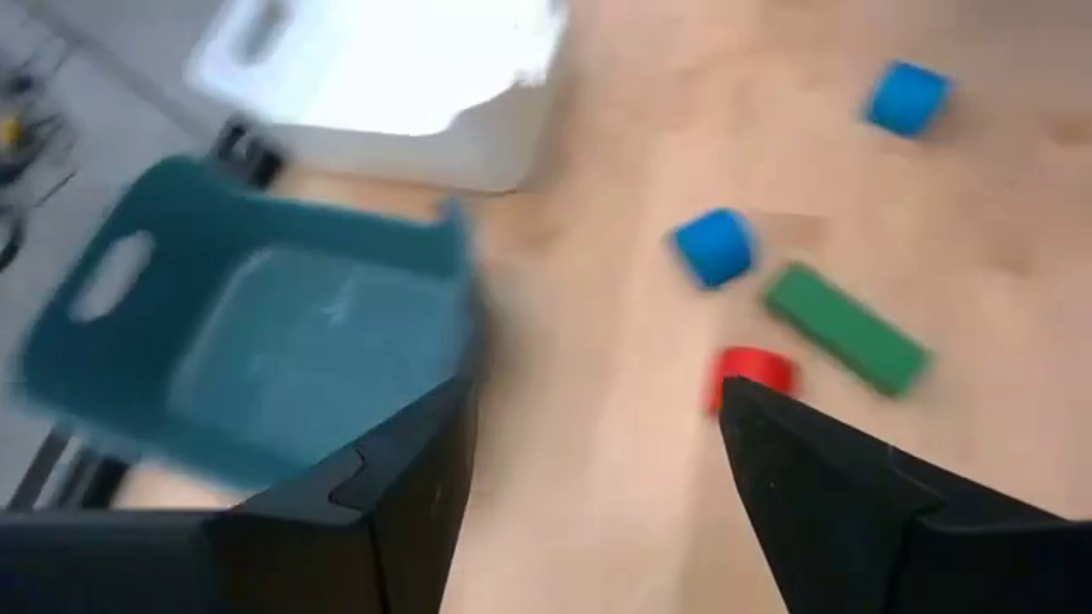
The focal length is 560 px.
### Before I do anything, I need to know how wide the green block at (831, 318) is.
2.6 cm

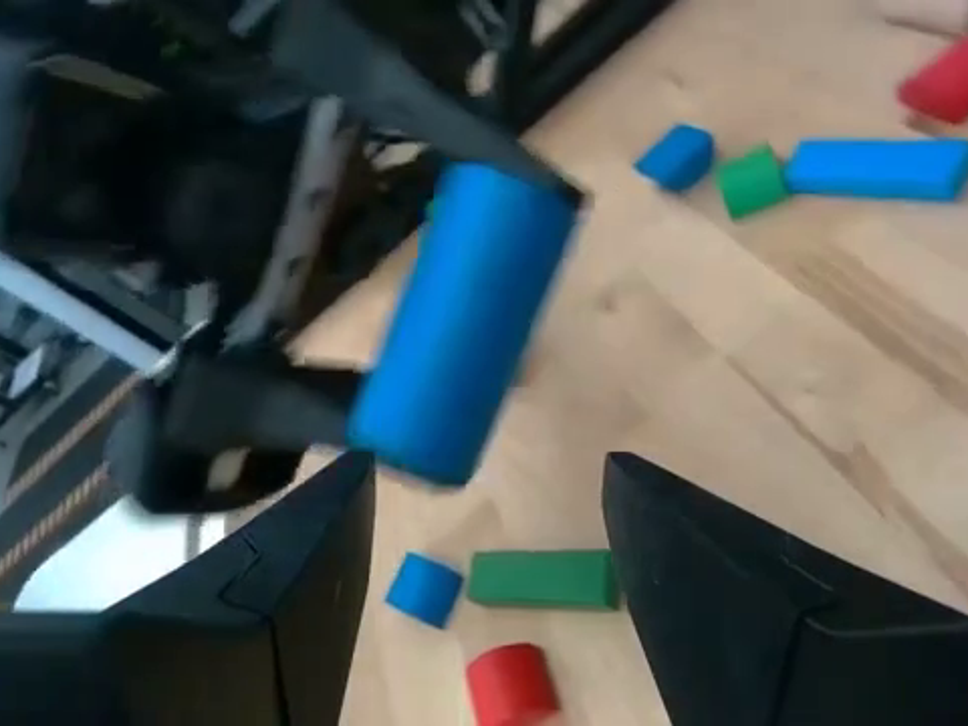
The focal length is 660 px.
### Before I do anything, I need to know how wide the blue cylinder at (495, 243) is.
2.8 cm

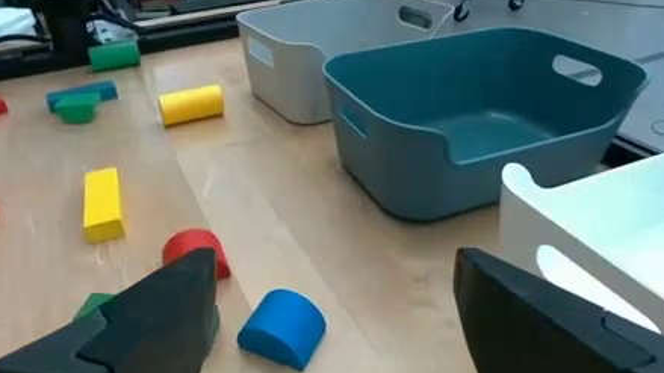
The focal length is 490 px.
### Before I do anything, I need to know how wide the blue half-round block at (280, 334) is.
3.5 cm

